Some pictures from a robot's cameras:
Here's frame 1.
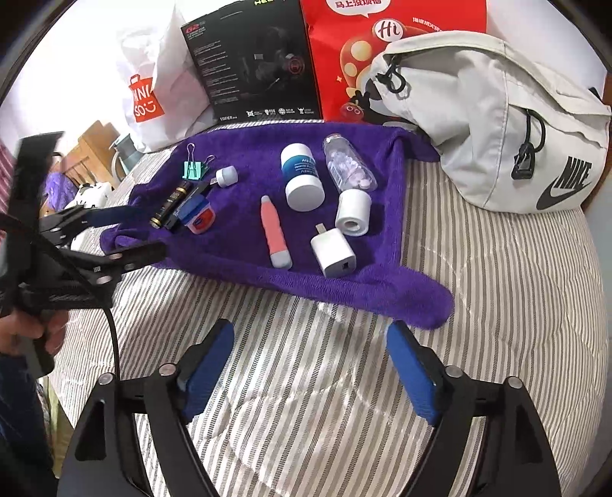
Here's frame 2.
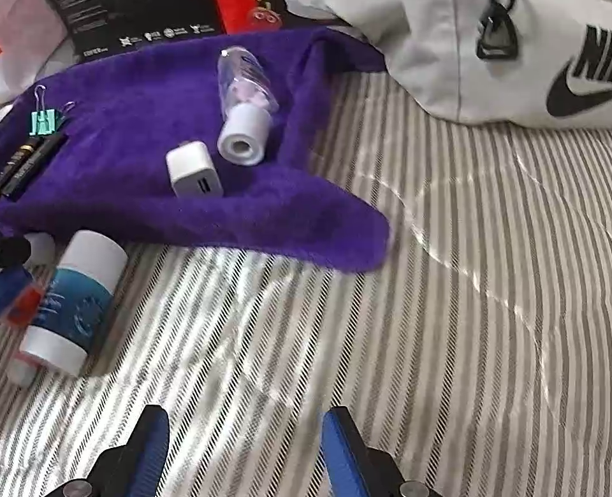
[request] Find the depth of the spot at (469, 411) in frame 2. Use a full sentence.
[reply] The estimated depth of the spot at (469, 411) in frame 2 from the camera is 15.1 centimetres.
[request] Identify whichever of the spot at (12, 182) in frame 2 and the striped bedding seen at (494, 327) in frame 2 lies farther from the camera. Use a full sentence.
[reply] When the spot at (12, 182) in frame 2 and the striped bedding seen at (494, 327) in frame 2 are compared by camera distance, the farther is the spot at (12, 182) in frame 2.
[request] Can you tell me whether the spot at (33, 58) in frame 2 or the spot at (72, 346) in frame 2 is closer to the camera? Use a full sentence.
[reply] In the comparison between the spot at (33, 58) in frame 2 and the spot at (72, 346) in frame 2, the closer to the camera is the spot at (72, 346) in frame 2.
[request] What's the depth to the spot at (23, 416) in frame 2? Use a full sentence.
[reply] The picture puts the spot at (23, 416) in frame 2 at a depth of 16.1 centimetres.
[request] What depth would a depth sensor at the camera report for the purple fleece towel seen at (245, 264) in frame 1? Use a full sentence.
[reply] The distance between the lens and the purple fleece towel seen at (245, 264) in frame 1 is 17.2 centimetres.
